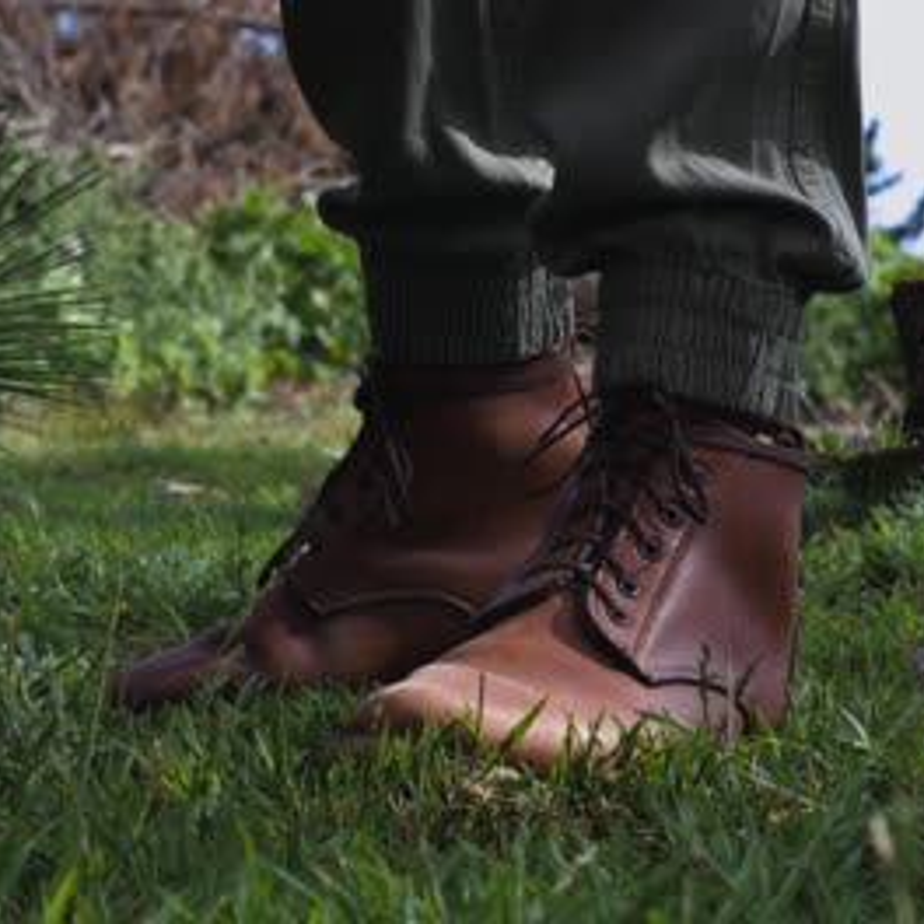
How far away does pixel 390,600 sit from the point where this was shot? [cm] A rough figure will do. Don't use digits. one hundred seventy centimetres
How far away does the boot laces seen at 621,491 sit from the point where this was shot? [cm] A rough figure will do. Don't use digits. one hundred fifty-six centimetres
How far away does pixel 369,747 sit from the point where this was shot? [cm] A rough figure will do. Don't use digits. one hundred forty-one centimetres
